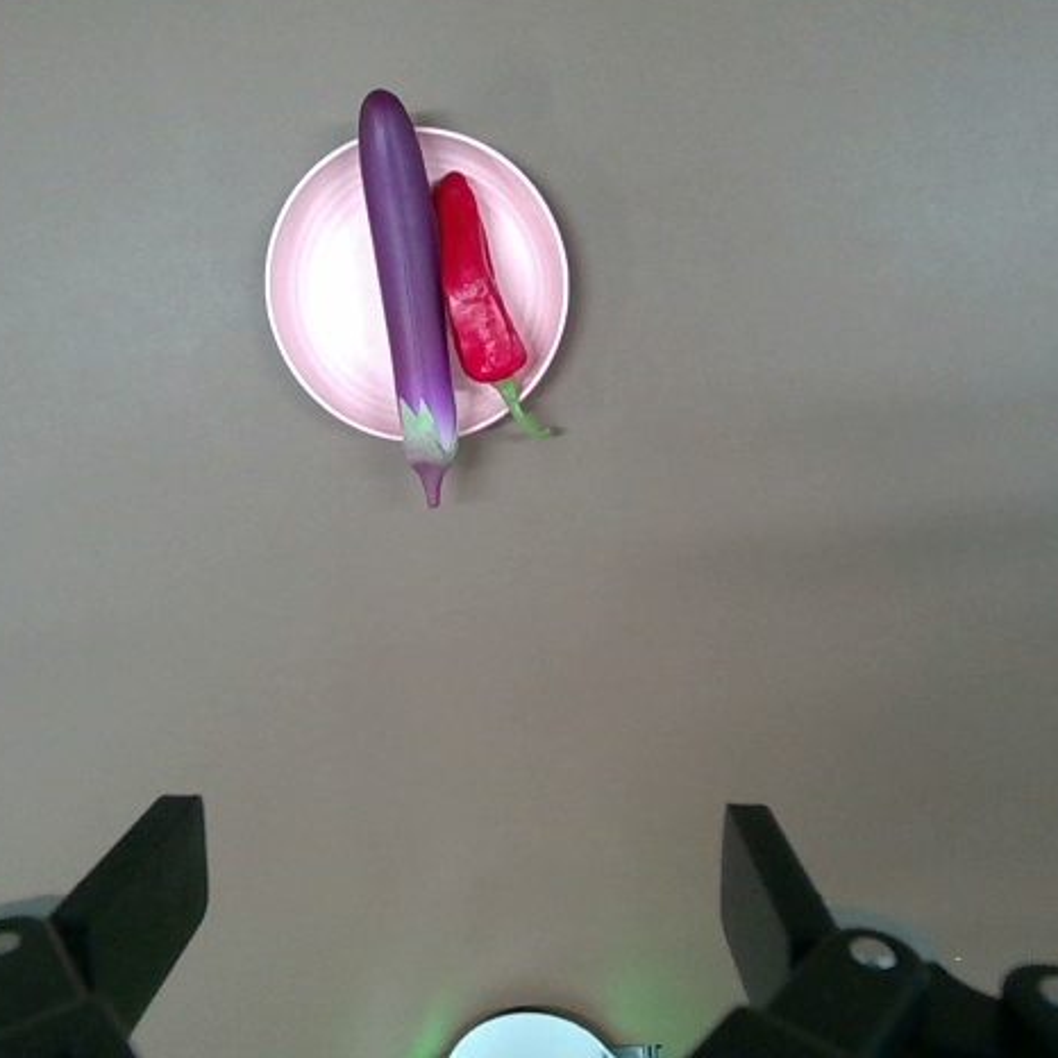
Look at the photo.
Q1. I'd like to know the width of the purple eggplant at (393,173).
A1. 35 millimeters

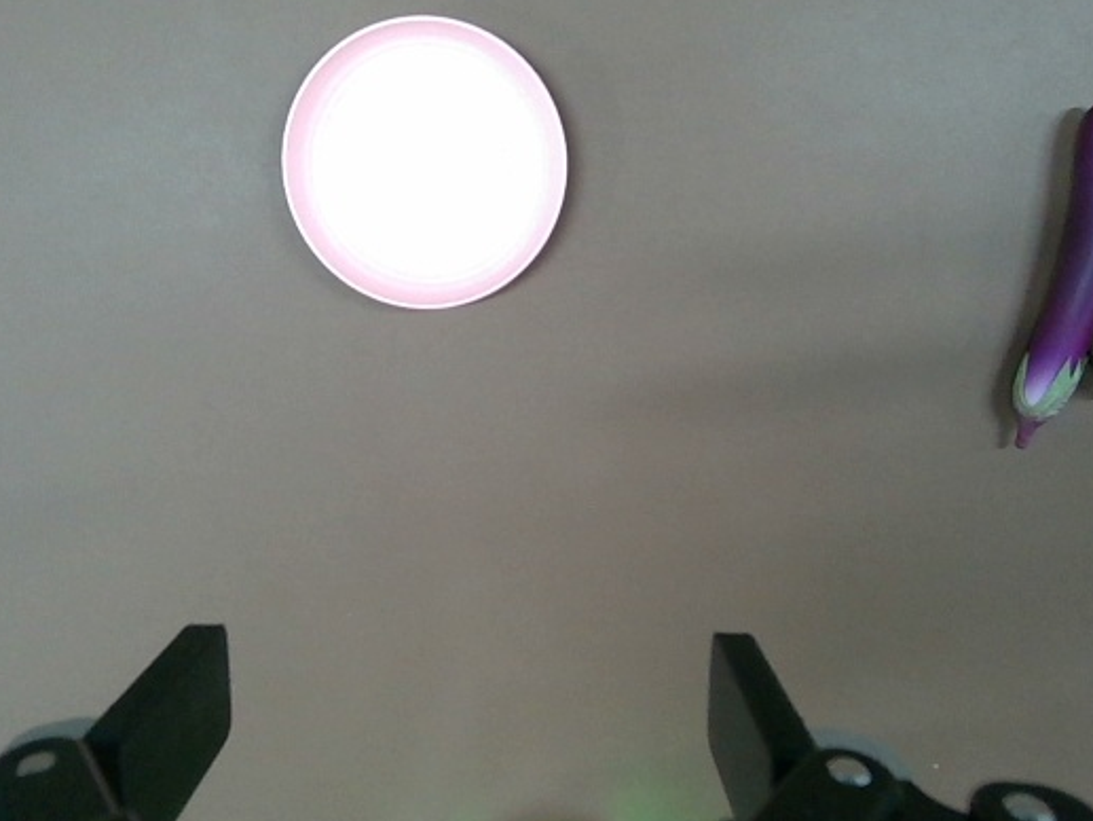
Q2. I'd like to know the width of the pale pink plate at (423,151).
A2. 195 millimeters

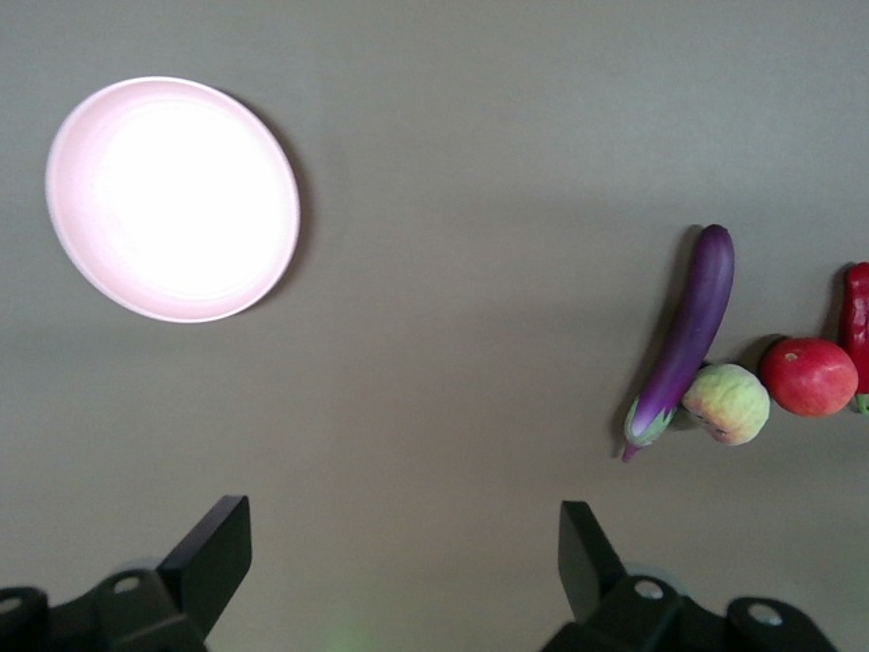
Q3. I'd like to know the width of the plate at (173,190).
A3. 198 millimeters

